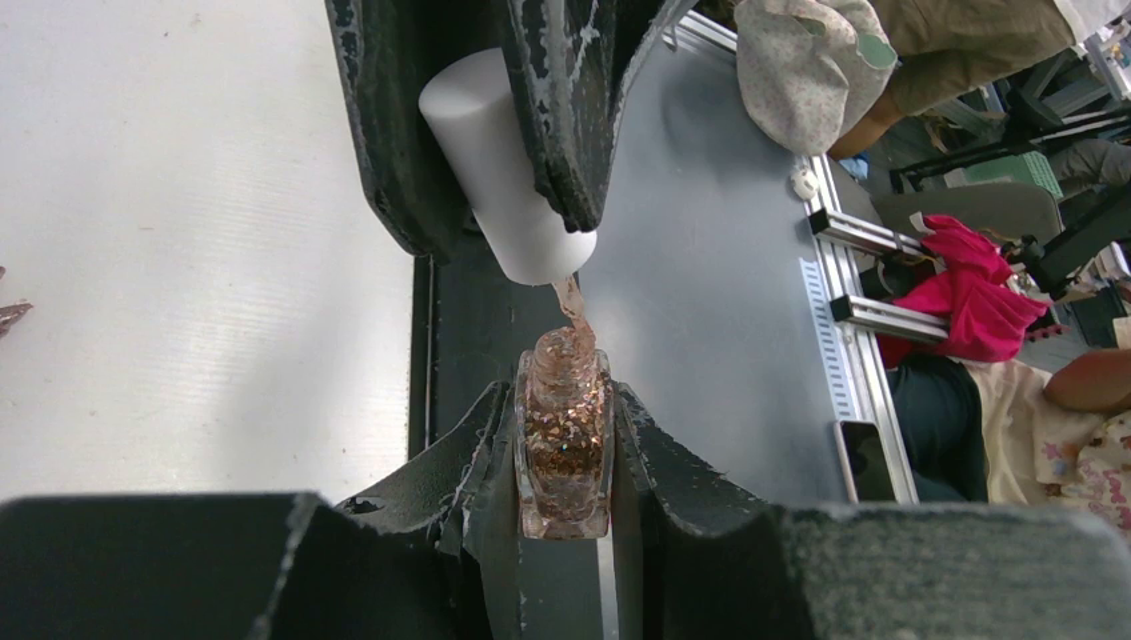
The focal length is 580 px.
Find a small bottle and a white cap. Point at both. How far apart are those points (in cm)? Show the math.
Small bottle: at (563, 386), depth ≈ 13.0 cm
White cap: at (539, 252), depth ≈ 8.5 cm
Offset in the image plane ≈ 2.4 cm
Depth offset = 13.0 - 8.5 = 4.5 cm
Distance = sqrt(offset in the image plane^2 + depth offset^2) = sqrt(2.4^2 + 4.5^2) = 5.1 cm
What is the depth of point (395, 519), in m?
0.07
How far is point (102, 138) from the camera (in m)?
0.36
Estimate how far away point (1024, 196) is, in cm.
146.7
